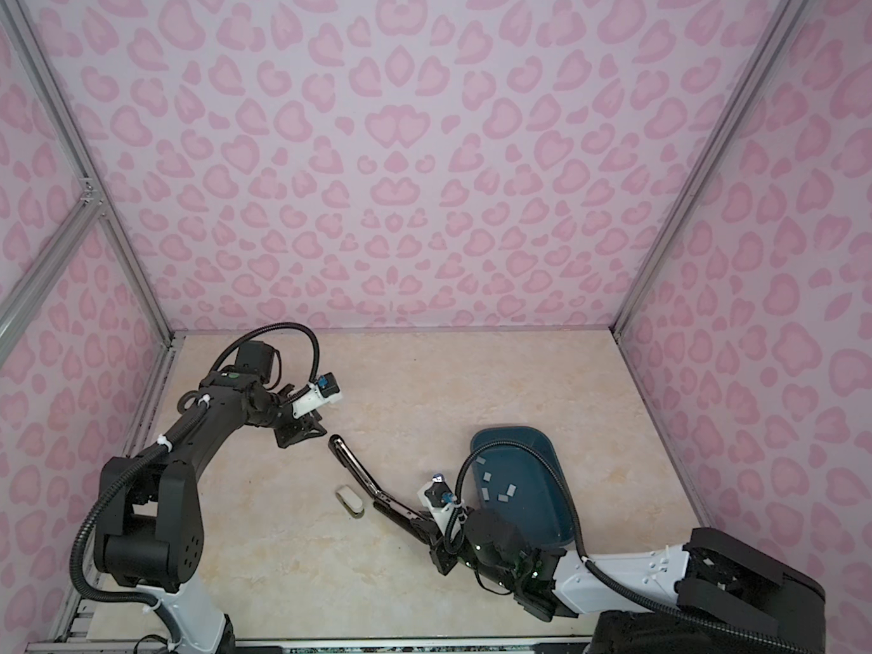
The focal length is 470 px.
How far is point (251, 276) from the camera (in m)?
1.144
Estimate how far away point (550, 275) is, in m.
1.147
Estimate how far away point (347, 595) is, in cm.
82.8
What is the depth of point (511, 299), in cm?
119.9
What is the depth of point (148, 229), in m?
1.039
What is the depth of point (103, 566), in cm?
48.5
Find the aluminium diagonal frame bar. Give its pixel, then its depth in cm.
(56, 251), 81.5 cm
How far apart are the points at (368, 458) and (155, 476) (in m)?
0.553
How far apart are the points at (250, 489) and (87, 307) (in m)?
0.492
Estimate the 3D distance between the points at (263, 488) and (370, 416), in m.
0.278
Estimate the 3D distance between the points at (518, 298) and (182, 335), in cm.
87.6
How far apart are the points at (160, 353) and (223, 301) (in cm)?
23.2
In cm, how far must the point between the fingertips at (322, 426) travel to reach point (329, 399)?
11.1
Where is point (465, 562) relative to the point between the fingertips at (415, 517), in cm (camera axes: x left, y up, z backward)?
-6.6, -3.4, 11.5
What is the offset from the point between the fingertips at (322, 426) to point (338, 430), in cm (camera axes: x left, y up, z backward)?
-2.3, -2.4, -14.1
